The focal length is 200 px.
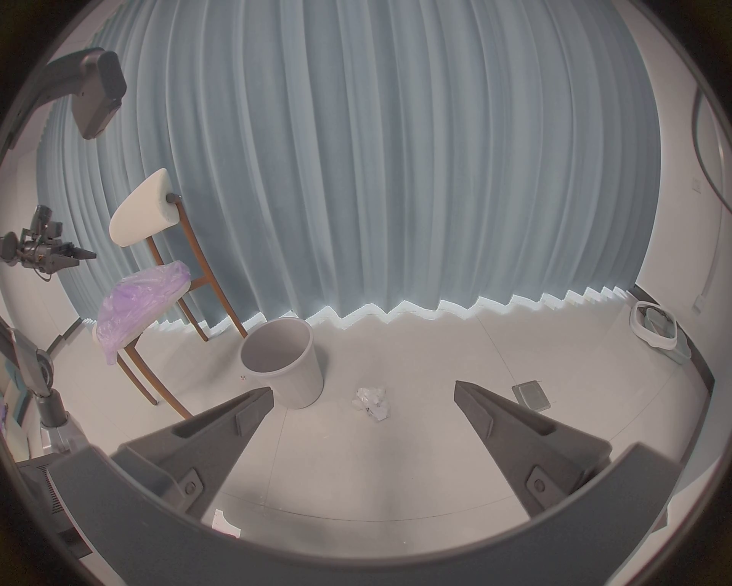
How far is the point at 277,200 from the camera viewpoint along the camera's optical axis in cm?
65.2

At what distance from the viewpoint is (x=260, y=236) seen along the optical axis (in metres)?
0.78

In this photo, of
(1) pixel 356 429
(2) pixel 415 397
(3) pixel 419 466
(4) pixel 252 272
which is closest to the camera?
(3) pixel 419 466

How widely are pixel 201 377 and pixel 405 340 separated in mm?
924

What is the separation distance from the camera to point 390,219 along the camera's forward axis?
692 millimetres

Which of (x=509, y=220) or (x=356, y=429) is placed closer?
(x=356, y=429)

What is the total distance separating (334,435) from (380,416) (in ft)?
0.50

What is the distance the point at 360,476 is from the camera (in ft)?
1.33

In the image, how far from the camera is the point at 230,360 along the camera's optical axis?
2.538ft

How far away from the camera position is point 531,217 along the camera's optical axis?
651mm

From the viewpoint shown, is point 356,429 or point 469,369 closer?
point 356,429

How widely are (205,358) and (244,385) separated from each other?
0.34 m

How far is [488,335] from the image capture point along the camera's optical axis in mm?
785

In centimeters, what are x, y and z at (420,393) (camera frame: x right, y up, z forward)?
(18.1, -32.8, 60.8)

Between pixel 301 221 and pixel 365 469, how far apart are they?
86.4 cm

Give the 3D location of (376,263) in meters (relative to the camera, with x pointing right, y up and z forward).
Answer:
(0.046, 0.131, 0.845)

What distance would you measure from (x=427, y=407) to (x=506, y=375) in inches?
13.03

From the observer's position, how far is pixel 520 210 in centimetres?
65.4

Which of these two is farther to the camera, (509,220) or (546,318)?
(546,318)

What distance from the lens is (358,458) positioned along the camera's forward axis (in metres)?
0.45

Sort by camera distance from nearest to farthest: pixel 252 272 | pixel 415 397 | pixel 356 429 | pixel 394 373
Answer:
pixel 356 429, pixel 415 397, pixel 394 373, pixel 252 272

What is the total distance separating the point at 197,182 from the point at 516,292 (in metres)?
1.58

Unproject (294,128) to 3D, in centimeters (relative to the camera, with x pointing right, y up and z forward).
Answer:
(-25.1, 58.4, 55.4)
